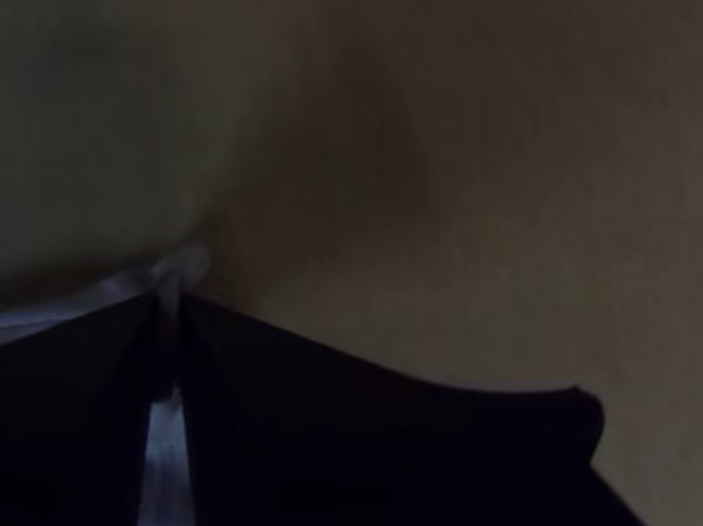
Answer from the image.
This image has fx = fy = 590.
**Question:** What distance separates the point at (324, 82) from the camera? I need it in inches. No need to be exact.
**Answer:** 5 in

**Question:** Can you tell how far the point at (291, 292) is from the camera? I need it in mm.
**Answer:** 121 mm

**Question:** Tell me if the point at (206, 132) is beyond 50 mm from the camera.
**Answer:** Yep

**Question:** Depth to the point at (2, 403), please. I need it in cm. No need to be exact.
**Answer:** 4 cm

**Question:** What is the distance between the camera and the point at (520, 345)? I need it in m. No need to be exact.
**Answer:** 0.13 m

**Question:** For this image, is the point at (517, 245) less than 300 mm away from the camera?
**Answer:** Yep

